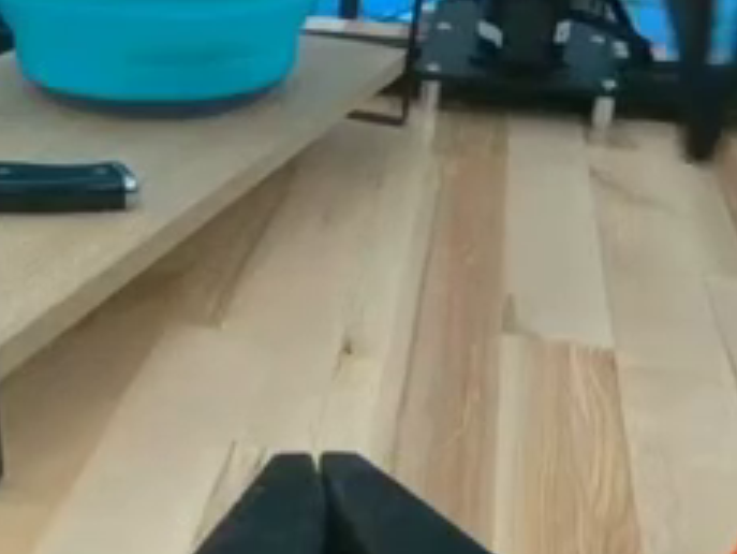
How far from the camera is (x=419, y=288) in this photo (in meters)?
0.463

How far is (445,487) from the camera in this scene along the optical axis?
0.341m

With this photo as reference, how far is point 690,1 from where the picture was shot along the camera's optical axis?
1.110 feet

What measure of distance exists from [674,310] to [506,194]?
0.426 ft

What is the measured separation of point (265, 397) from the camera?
37.7 centimetres

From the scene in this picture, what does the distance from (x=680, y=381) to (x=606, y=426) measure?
0.159ft

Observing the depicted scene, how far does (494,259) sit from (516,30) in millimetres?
235

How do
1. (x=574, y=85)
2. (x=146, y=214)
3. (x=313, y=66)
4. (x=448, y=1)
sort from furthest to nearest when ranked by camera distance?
(x=448, y=1) > (x=574, y=85) > (x=313, y=66) > (x=146, y=214)

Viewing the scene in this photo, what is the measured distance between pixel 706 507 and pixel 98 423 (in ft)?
0.662

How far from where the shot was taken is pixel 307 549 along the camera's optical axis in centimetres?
8.0

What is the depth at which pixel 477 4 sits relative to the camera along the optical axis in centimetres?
74.1

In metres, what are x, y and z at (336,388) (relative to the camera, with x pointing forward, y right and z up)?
(0.388, -0.013, -0.041)

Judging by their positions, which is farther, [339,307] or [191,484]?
[339,307]

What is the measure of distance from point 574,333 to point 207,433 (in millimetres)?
165

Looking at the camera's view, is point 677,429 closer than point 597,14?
Yes

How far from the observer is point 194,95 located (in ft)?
1.596

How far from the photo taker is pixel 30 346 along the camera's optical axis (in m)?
0.323

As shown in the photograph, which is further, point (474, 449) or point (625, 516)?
point (474, 449)

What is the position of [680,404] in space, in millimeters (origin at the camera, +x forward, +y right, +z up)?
(399, 113, -47)

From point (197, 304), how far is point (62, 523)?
0.473ft

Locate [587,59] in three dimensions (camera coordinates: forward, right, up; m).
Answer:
(0.687, 0.135, 0.137)

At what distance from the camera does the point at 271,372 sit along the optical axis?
1.288 feet

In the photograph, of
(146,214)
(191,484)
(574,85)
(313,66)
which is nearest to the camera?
(191,484)
